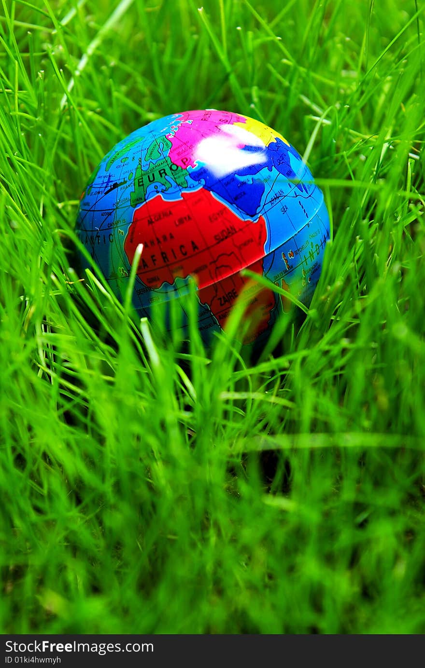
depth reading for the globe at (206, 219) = 0.264 meters
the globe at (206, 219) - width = 0.073 meters
